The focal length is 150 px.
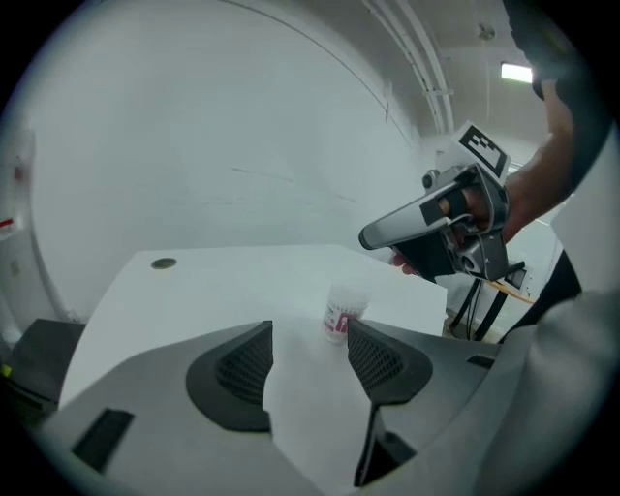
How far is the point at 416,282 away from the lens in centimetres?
48.9

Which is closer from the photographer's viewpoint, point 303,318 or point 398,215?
point 398,215

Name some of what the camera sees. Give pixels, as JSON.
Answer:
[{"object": "lid", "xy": [349, 292]}, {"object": "container", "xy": [342, 312]}]

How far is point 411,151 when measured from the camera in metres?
1.625

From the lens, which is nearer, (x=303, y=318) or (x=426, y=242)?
(x=426, y=242)

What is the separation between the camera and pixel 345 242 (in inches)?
48.69

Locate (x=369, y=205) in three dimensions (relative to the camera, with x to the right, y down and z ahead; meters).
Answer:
(0.561, -0.408, 1.304)

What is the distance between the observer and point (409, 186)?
182.2 centimetres

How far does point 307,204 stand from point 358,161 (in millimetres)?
613

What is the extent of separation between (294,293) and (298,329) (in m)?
0.105

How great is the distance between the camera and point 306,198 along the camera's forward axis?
0.862 metres

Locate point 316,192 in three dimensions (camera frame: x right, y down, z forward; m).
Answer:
(0.037, -0.359, 0.892)

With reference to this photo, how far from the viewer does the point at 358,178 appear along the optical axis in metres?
1.101

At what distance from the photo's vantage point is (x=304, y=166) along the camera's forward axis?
2.577 feet

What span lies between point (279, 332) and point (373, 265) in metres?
0.500

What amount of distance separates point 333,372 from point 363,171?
4.332 ft

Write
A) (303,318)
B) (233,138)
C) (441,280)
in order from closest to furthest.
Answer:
(303,318) → (233,138) → (441,280)

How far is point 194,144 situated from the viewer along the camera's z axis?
43.5 centimetres
